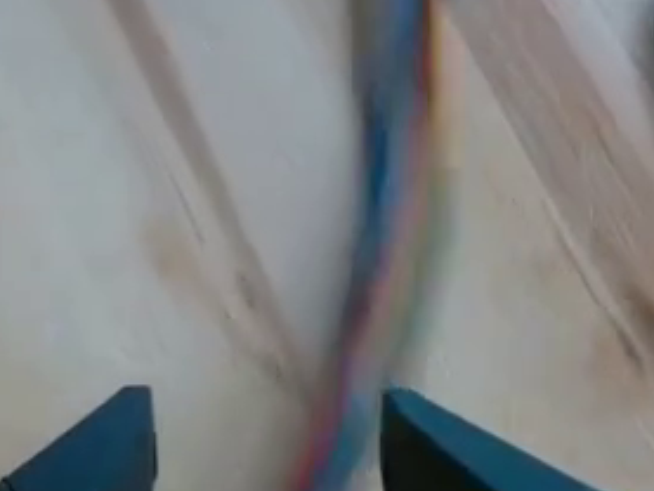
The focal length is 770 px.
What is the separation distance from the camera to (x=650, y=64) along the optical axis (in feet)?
0.796

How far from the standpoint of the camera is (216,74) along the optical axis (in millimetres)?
211

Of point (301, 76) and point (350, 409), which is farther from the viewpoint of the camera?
point (301, 76)

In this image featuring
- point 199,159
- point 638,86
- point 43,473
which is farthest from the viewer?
point 638,86

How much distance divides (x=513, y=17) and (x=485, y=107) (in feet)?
0.099

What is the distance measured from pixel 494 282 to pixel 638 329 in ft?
0.134

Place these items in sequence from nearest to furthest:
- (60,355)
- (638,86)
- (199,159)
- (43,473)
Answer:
(43,473) → (60,355) → (199,159) → (638,86)

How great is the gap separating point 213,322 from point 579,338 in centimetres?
9.7

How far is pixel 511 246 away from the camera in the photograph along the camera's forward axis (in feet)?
0.715

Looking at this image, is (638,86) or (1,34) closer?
(1,34)

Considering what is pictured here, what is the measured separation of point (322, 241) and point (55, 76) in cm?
8.4

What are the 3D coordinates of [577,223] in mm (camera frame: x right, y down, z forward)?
(67, -6, 224)

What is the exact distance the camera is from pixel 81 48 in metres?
0.205

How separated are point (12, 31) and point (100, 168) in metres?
0.046

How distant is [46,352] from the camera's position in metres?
0.182

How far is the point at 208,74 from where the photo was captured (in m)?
0.211

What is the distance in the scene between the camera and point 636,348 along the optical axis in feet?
0.716

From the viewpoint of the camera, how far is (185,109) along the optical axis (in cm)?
20.7

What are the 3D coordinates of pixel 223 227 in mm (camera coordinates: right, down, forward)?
(-28, -5, 200)

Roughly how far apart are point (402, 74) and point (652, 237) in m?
0.082

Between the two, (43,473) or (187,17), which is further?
(187,17)

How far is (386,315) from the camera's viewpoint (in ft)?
0.671

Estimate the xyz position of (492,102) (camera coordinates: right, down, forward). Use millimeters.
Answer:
(45, -40, 228)
